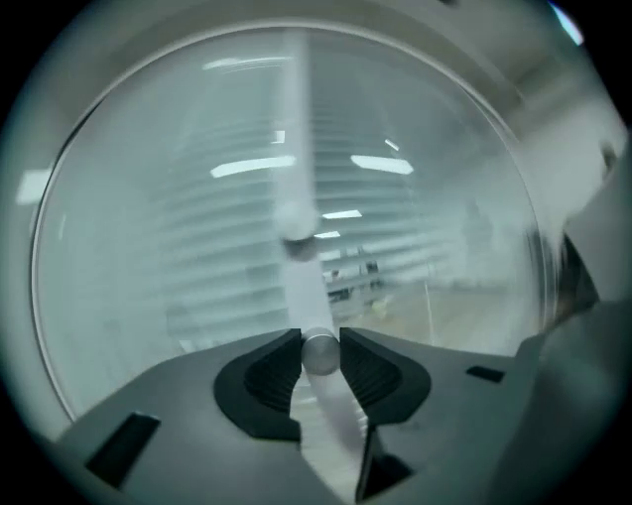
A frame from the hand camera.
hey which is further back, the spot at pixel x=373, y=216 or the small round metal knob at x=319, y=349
Farther: the spot at pixel x=373, y=216
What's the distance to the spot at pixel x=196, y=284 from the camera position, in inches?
5.3 inches.
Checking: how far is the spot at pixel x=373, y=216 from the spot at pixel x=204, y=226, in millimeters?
They're about 194 millimeters apart.
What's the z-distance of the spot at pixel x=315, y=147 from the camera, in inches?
The camera is 7.2 inches from the spot at pixel x=315, y=147.
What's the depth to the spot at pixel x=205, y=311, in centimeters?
Depth: 13.2 centimeters.
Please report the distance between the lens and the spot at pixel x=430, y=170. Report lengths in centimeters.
Maybe 20.6 centimeters.
